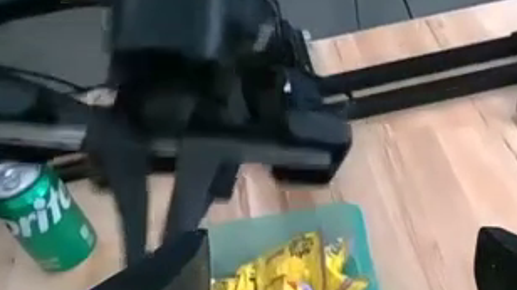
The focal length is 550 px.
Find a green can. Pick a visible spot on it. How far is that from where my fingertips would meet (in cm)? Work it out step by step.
Where the fingertips would meet: at (352, 249), depth: about 10.9 cm
Green can: at (29, 198), depth: about 49.4 cm
Forward = object depth - fingertip depth = 49.4 - 10.9 = 38.5 cm
Right of the fingertips: about -25.6 cm
Down from the fingertips: about 1.9 cm
Total distance = sqrt(forward^2 + right^2 + down^2) = sqrt(38.5^2 + (-25.6)^2 + 1.9^2) = 46.3 cm
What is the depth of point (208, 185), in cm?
25.4
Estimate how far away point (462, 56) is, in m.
0.701
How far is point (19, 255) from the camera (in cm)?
59.3
